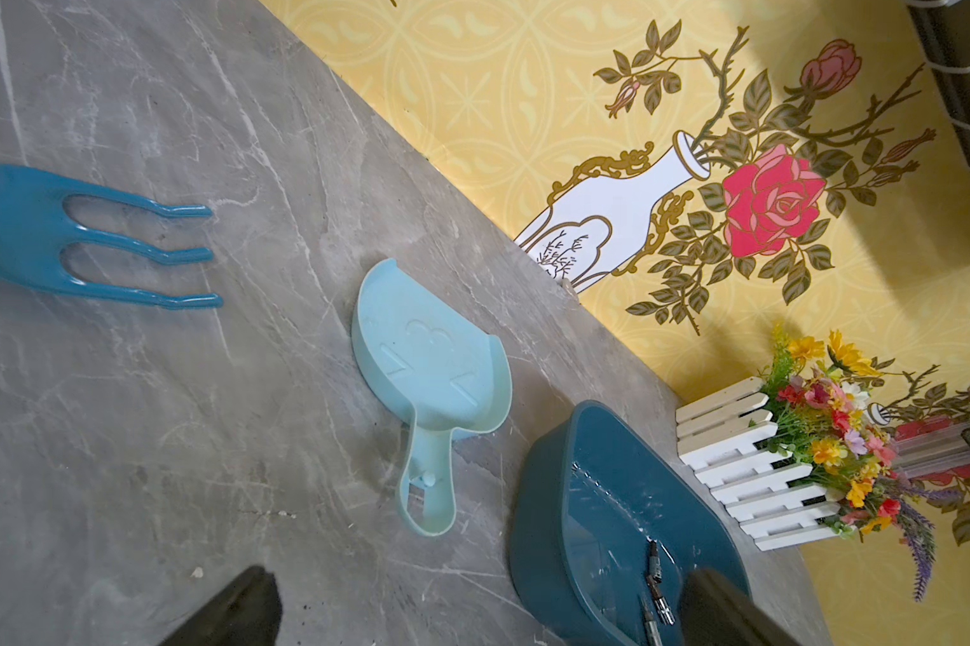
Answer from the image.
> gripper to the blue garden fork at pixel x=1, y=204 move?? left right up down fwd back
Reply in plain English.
Looks like 21.3 cm to the left, 5.7 cm up and 13.7 cm forward.
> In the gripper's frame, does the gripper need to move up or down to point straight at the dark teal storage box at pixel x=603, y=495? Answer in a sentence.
In the tool frame, the vertical direction toward the dark teal storage box at pixel x=603, y=495 is down.
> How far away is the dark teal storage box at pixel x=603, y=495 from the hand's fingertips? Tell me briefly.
35.1 cm in a straight line.
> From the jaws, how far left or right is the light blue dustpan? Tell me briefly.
Close to 3.2 cm to the left.
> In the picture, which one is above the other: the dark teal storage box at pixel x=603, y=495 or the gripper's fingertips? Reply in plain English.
In the picture, the dark teal storage box at pixel x=603, y=495 is above the gripper's fingertips.
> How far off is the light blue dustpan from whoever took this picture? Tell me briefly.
Looks like 34.4 cm.
